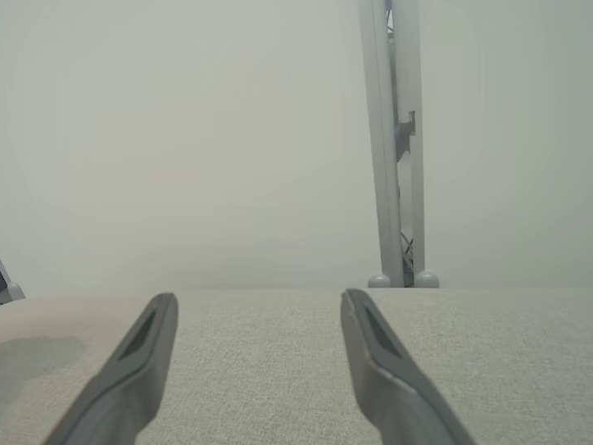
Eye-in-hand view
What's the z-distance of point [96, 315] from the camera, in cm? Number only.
45.1
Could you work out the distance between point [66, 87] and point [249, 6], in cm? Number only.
38.4
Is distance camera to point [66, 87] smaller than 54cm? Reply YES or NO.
NO
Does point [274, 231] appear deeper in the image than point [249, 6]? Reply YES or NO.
YES
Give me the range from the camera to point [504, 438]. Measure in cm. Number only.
21.8
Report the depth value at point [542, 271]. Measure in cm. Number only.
64.3
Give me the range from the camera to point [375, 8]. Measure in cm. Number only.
58.9
